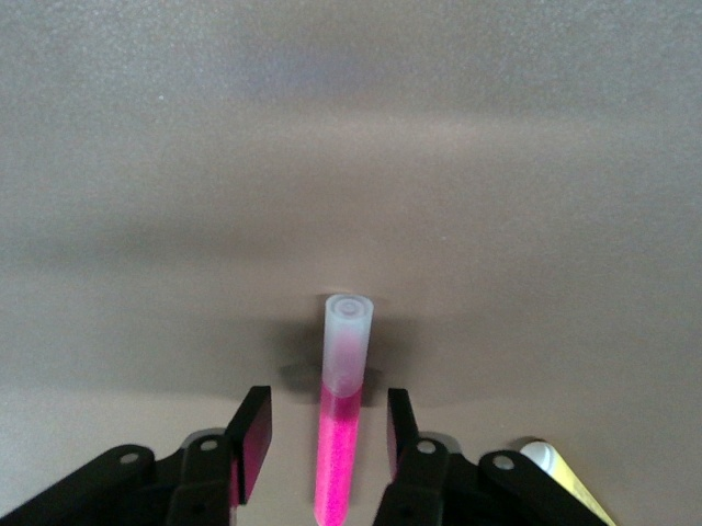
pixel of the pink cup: Not in view
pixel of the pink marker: <338, 439>
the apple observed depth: Not found
